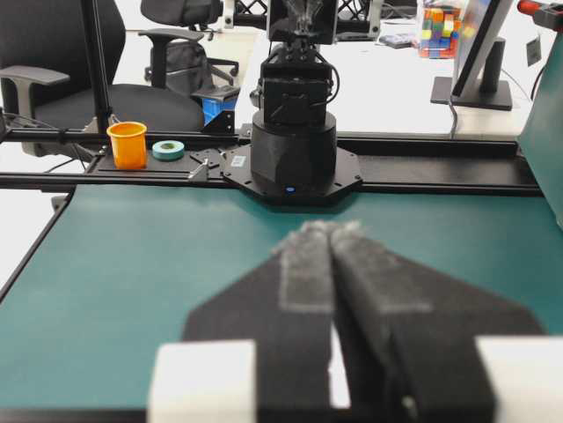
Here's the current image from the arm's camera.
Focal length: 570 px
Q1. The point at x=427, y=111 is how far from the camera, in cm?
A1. Its depth is about 109.3 cm.

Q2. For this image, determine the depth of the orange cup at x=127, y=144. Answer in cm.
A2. I'd say 79.8 cm.

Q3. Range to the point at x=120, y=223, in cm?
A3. Maybe 70.3 cm.

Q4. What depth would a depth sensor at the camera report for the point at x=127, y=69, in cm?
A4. It's roughly 252.7 cm from the lens.

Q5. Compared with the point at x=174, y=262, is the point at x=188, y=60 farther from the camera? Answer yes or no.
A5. Yes.

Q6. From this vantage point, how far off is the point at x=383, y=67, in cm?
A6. Around 133.9 cm.

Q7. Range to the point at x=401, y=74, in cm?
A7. About 130.2 cm.

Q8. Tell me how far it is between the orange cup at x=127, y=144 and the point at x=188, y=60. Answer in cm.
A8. They're about 226.1 cm apart.

